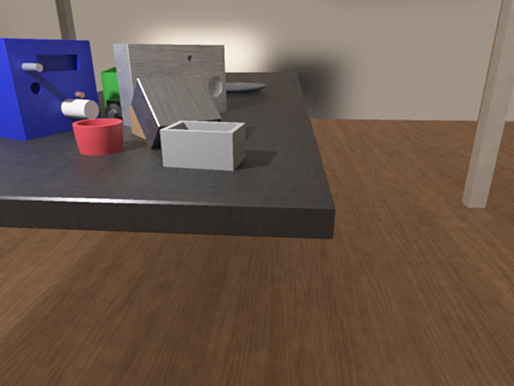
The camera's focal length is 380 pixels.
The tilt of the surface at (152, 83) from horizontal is 44 deg.
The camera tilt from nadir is 69 deg.
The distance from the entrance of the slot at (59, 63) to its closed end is 1.2 cm.
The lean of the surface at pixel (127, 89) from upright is 0 deg.
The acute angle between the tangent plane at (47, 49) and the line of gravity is 0 deg.
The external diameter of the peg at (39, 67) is 1.0 cm.
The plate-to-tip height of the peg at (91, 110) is 4.6 cm.
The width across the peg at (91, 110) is 2.8 cm.
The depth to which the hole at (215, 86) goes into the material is 0.4 cm.
